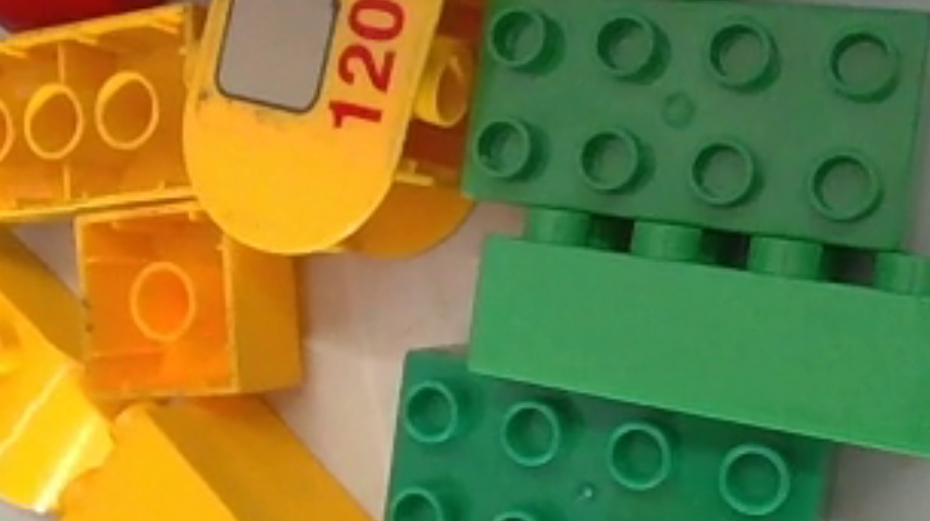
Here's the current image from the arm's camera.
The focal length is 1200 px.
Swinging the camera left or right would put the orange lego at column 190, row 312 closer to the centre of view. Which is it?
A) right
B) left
B) left
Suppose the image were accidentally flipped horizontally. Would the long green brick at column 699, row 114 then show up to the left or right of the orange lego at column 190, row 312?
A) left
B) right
A) left
